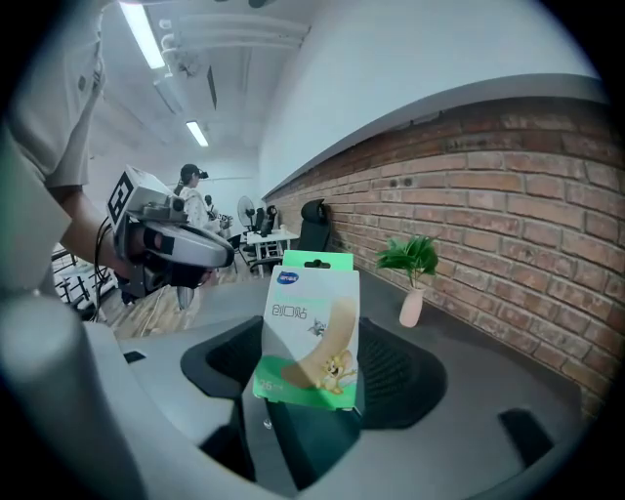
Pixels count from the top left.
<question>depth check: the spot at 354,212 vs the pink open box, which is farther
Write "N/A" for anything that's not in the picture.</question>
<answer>N/A</answer>
<question>depth of the bandage box
Write "N/A" for anything that's not in the picture.</question>
<answer>The camera is 0.088 meters from the bandage box.</answer>
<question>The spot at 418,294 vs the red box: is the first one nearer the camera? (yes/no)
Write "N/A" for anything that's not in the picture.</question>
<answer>N/A</answer>
